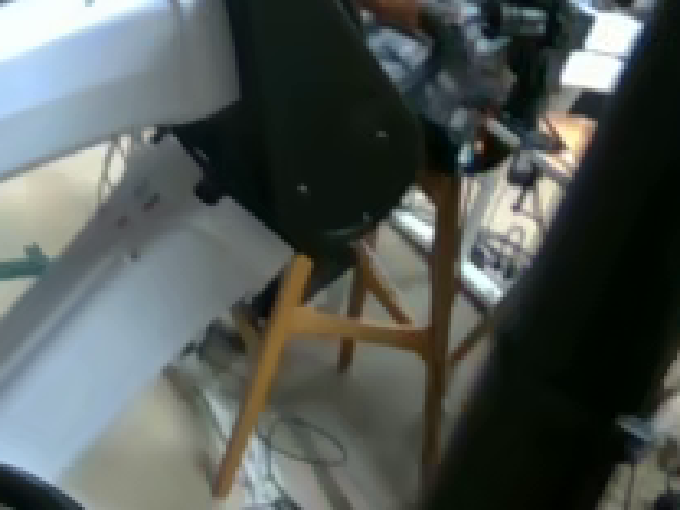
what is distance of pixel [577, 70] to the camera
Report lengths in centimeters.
Approx. 197.1cm.

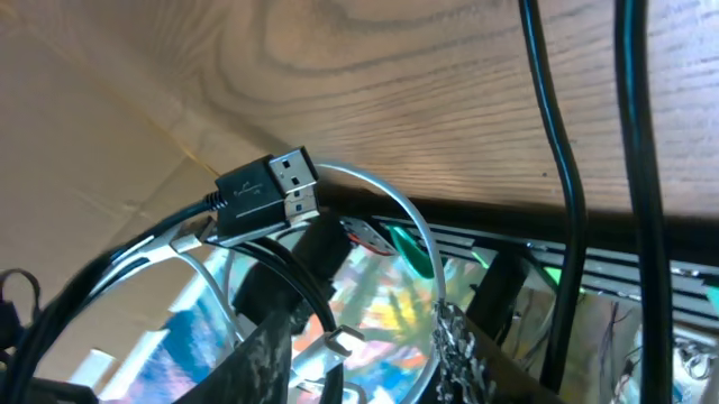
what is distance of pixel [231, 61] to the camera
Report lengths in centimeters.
Approx. 29.9cm.

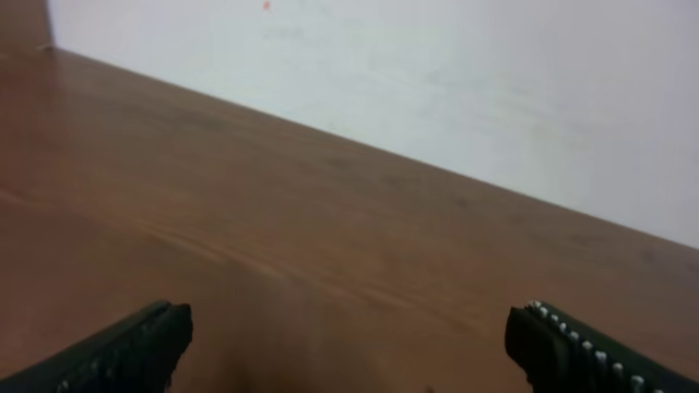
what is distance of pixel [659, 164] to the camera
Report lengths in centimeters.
Approx. 56.5cm.

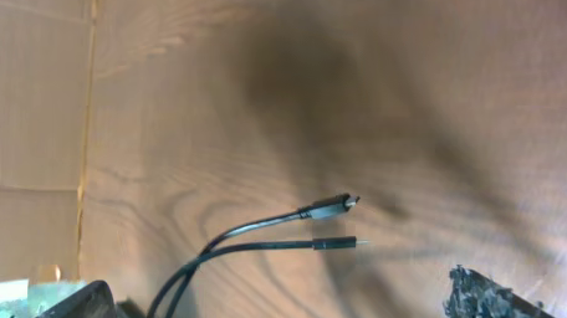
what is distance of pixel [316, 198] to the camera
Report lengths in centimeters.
Approx. 30.5cm.

